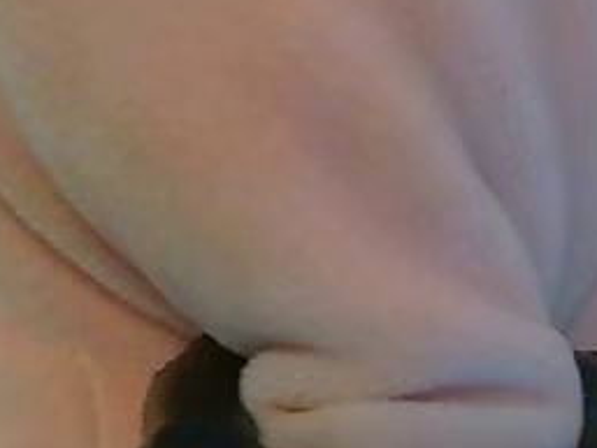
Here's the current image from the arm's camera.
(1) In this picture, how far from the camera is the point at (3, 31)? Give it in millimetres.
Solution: 76 mm
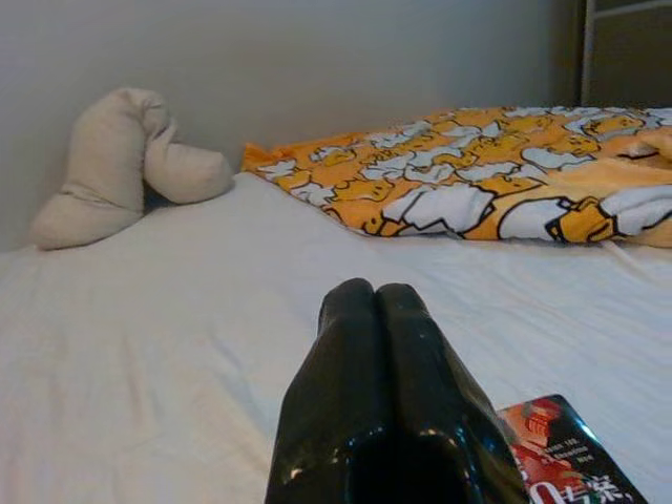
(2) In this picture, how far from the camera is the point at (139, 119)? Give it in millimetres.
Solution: 960 mm
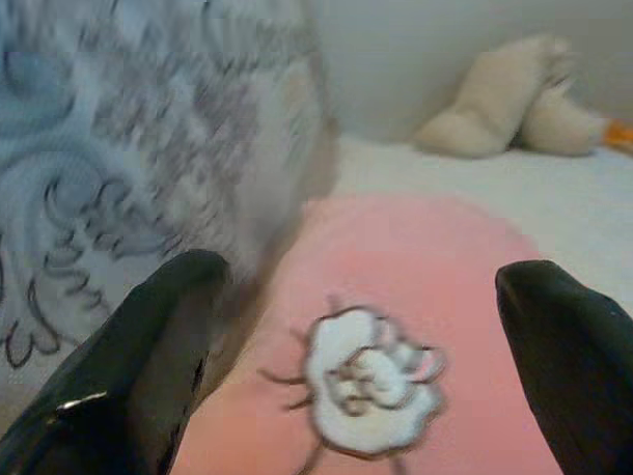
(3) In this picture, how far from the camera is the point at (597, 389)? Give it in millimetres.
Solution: 64 mm
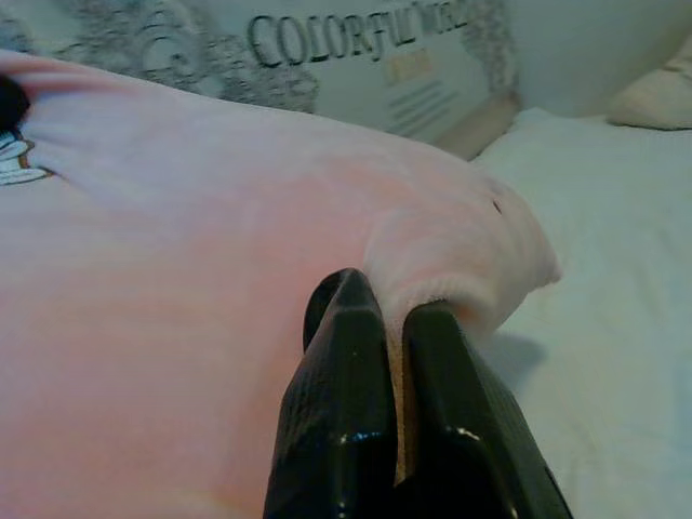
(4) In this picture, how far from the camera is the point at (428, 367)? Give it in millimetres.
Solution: 65 mm
